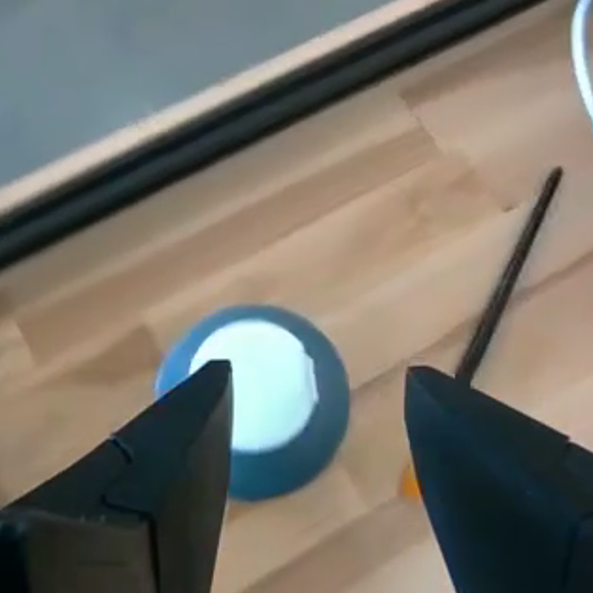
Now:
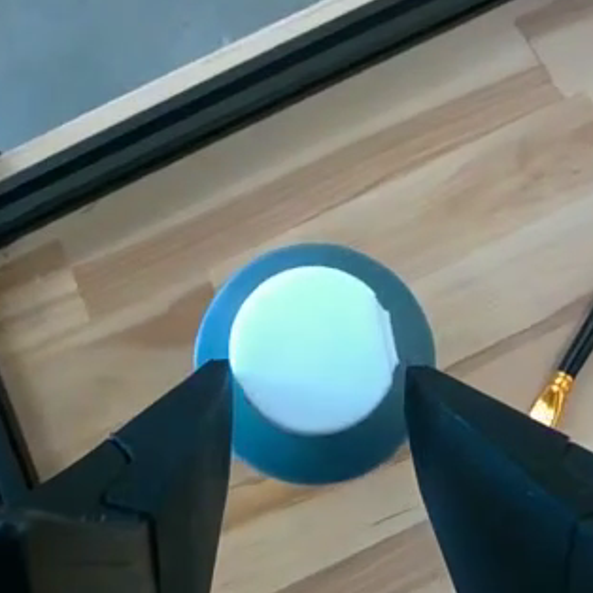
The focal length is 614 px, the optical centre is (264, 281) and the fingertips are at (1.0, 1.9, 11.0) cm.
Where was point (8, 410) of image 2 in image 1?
out of view
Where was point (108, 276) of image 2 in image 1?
[51, 322]
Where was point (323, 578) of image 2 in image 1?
[264, 585]
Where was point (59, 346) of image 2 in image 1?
[5, 389]
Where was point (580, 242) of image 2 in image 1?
[465, 272]
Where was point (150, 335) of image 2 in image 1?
[93, 374]
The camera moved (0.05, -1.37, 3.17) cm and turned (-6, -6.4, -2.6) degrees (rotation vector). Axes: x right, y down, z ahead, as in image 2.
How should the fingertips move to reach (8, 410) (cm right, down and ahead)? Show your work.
Same point in image 1: out of view, so can't triangulate
Depth by eye ~ 25.9 cm
Right of the camera = (x - centre x) * depth / focal length = (8 - 264) * 25.9 / 614 = -10.8 cm
Down from the camera = (y - centre y) * depth / focal length = (410 - 281) * 25.9 / 614 = 5.4 cm
From the fingertips = (right, down, depth) - fingertips = (-10.8, 5.4, 25.9) - (1.0, 1.9, 11.0) = (-11.8, 3.5, 14.9) cm
Would closing now pinch that exact spot? no
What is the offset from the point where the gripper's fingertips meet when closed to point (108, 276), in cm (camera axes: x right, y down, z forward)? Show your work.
Same point in image 1: (51, 322)
Lens distortion: small
With the camera's turn undone = (51, 322) rotated by (6, 6.4, 2.6) degrees = (125, 249)
Parallax in y = 249 - 276 = -27 px
Pixels from centre = 249 - 281 = -32 px
Depth = (focal length * move down - pixels from centre * move ahead) / parallax = (614 * (-1.37) - (-32) * 3.17) / (-27) = (-841.18 - (-101.44)) / (-27) = -739.74 / (-27) = 27.4 cm
Right of the camera = (x - centre x) * depth / focal length = (108 - 264) * 27.4 / 614 = -7.0 cm
Down from the camera = (y - centre y) * depth / focal length = (276 - 281) * 27.4 / 614 = -0.2 cm
From the fingertips = (right, down, depth) - fingertips = (-7.0, -0.2, 27.4) - (1.0, 1.9, 11.0) = (-8.0, -2.1, 16.4) cm
Would closing now pinch that exact spot? no
